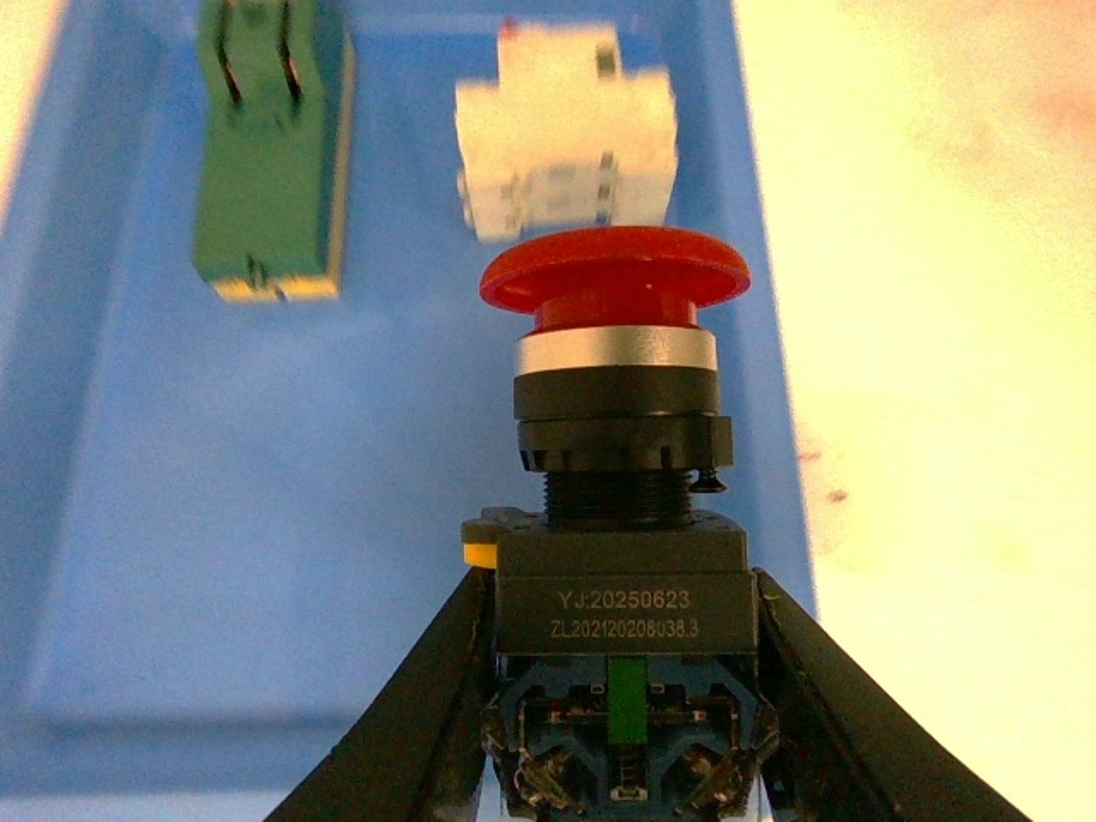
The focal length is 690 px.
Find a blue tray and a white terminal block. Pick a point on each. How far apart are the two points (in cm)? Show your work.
Blue tray: pixel (242, 487), depth: about 23.3 cm
White terminal block: pixel (569, 141), depth: about 23.1 cm
Difference in the image plane: about 16.2 cm
Depth difference = 23.3 - 23.1 = 0.2 cm
Total distance = sqrt(difference in the image plane^2 + depth difference^2) = sqrt(16.2^2 + 0.2^2) = 16.2 cm
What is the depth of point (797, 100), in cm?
29.2
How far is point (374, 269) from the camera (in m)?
0.259
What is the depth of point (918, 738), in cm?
6.8
